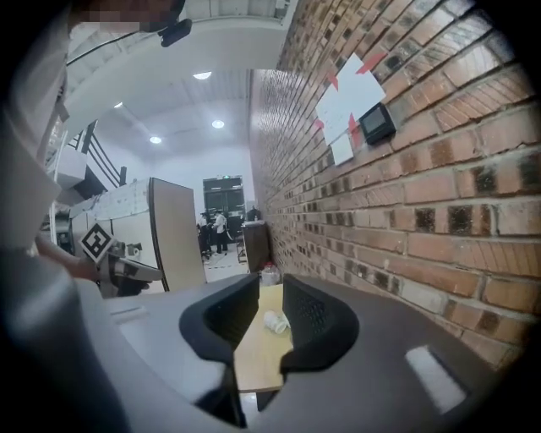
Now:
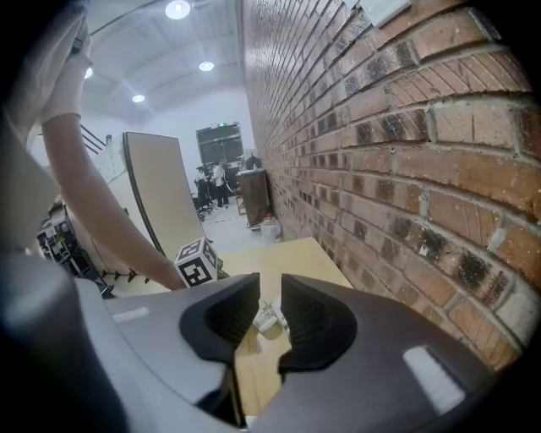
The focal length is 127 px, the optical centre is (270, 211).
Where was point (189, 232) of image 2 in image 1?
[194, 274]
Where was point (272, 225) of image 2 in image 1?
[272, 272]
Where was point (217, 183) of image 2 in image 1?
[218, 231]
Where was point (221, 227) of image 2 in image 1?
[221, 273]
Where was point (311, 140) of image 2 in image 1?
[303, 213]
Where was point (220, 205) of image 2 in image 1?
[219, 251]
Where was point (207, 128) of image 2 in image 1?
[213, 178]
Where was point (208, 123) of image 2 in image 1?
[214, 174]
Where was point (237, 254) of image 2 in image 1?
hidden
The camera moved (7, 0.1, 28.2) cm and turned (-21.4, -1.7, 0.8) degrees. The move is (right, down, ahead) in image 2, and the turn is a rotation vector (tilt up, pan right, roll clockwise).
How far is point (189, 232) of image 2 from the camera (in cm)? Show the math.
Match in image 1: (194, 274)
Lens distortion: too large to triangulate
Estimated depth ≈ 176.7 cm
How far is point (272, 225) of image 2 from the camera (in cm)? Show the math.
Match in image 1: (272, 272)
Lens distortion: small
Without the rotation = (272, 272) rotated by (21.4, 1.7, -0.8) degrees = (276, 220)
Parallax in y = 220 - 225 = -5 px, too small to triangulate
Estimated depth ≈ 162.3 cm
